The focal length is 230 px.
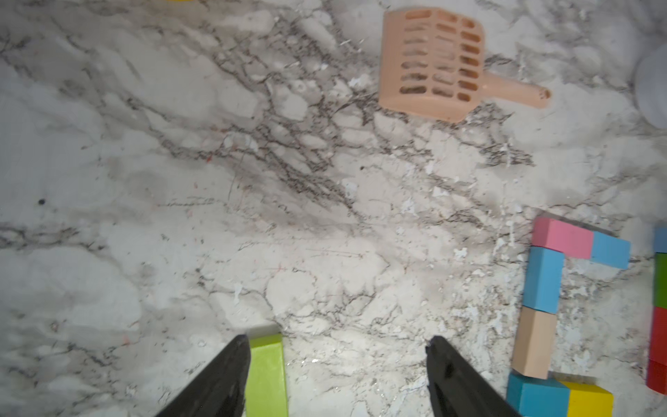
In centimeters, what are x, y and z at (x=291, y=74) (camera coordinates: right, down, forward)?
(-3.9, -11.2, 20.2)

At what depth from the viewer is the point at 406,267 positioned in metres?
0.22

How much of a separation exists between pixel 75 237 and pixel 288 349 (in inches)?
6.87

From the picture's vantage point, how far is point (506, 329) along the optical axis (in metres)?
0.24

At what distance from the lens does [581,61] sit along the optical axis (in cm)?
27.2

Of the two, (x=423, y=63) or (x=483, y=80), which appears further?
(x=483, y=80)

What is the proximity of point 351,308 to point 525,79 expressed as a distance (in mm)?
293

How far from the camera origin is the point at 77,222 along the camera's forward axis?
167mm

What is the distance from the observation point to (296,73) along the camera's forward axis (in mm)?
203

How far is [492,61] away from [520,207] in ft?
0.48

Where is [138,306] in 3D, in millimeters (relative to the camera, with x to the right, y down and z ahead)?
(-148, 65, 174)

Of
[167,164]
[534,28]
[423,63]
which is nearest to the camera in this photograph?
[167,164]

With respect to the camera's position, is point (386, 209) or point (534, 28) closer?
point (386, 209)

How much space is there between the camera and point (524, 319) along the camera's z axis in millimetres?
237

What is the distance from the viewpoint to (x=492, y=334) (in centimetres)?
23.5

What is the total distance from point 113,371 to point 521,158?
403 millimetres

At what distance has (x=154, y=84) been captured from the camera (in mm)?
180

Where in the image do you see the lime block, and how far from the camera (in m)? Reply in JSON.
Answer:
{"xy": [267, 375], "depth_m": 0.176}
